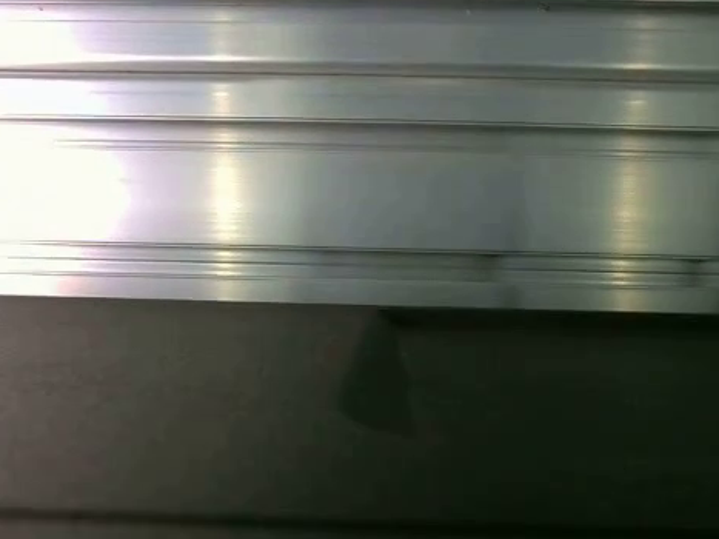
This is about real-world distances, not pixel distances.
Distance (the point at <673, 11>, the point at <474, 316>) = 126 mm.
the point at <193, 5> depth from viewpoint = 212 mm.
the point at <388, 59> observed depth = 214 mm.
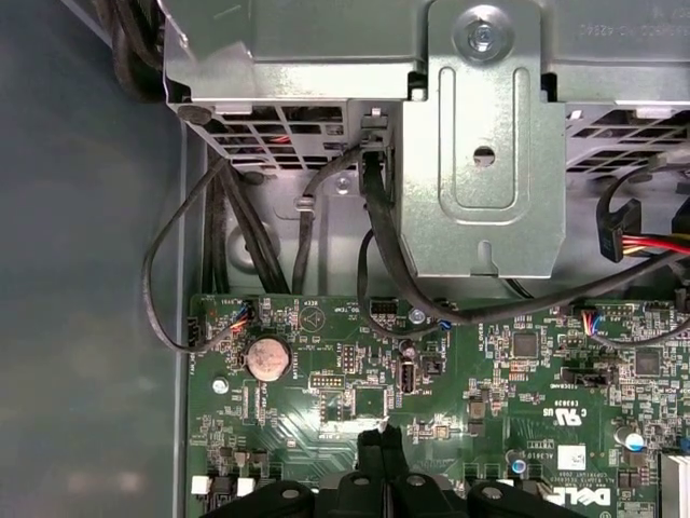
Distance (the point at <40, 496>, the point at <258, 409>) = 99 mm.
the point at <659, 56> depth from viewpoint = 126 mm.
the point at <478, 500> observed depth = 96 mm.
